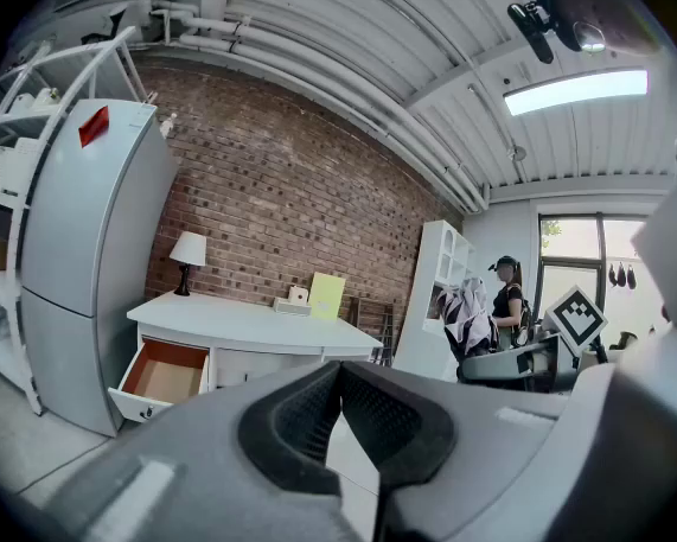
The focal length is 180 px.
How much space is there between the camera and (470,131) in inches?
58.10

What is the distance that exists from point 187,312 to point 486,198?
361.9 cm

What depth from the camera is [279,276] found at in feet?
4.150

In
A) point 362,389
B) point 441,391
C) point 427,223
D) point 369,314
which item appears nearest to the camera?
point 441,391

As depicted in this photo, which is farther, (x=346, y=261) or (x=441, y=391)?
(x=346, y=261)

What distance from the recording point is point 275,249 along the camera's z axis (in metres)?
1.241

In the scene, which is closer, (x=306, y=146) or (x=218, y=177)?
(x=218, y=177)

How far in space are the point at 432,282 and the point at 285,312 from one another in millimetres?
1447

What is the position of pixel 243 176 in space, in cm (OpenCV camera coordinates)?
(-66.2, -66.7, 109.2)

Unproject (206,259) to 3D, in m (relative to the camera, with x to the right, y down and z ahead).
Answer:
(-0.858, -0.082, 1.019)

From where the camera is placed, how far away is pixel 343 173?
4.834ft

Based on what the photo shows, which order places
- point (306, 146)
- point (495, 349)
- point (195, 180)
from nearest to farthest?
point (495, 349)
point (195, 180)
point (306, 146)

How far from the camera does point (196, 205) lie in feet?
3.147

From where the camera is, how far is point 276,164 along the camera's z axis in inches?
47.09

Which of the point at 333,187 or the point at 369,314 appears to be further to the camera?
the point at 369,314

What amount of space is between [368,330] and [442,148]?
2.039 metres

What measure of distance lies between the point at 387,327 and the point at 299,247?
3.794 feet

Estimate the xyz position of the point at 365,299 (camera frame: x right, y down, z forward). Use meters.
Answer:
(0.257, 0.269, 1.659)

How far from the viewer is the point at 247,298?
1159 mm

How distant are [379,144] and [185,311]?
7.083ft

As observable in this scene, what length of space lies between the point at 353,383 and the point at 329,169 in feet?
5.285

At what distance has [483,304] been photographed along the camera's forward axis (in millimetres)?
207

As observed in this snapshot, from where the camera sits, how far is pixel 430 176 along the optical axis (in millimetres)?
1977
